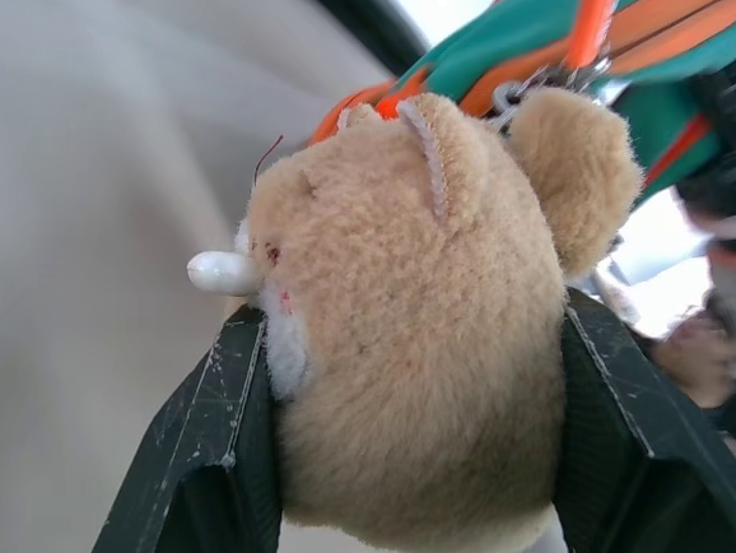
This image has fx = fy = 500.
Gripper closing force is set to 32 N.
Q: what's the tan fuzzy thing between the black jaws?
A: A plush animal toy
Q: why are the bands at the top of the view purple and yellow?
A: They aren't purple and yellow, they're orange and teal.
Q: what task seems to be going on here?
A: Grasping a stuffed toy
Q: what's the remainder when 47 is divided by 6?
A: The remainder is 5.
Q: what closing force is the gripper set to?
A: 32 N
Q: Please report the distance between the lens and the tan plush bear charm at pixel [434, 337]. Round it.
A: Roughly 0.07m.
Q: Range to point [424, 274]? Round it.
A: 0.07m, roughly.
